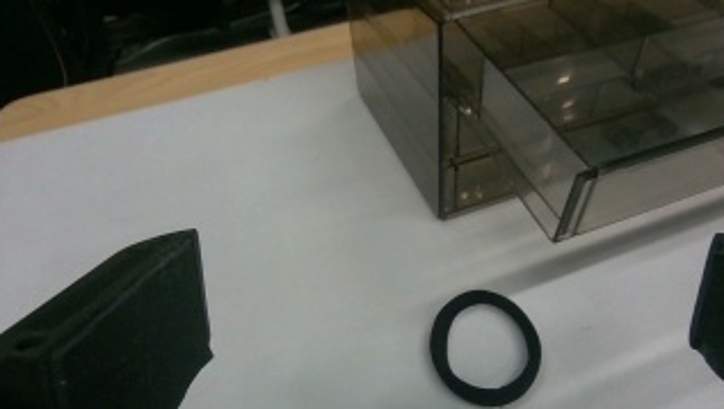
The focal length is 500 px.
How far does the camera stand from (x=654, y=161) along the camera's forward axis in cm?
13.4

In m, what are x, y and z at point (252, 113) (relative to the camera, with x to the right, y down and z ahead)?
(-0.071, -0.060, 0.337)

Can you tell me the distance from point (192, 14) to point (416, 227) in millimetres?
1710

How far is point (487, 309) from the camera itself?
0.697 feet

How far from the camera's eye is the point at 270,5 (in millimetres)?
1681

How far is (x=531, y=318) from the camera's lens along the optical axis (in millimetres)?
207

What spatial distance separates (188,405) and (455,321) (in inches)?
4.49

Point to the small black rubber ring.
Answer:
(487,346)

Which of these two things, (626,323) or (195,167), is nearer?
(626,323)

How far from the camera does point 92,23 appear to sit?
1720 millimetres

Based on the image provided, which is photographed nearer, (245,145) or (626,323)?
(626,323)

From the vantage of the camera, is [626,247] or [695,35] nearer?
[695,35]

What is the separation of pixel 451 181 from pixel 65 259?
198mm

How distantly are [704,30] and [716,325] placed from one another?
0.178m

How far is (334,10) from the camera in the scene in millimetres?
1853

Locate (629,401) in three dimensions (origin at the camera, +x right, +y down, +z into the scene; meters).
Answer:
(0.102, 0.075, 0.177)

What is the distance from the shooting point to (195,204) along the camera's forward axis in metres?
0.281

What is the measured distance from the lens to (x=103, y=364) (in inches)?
2.54
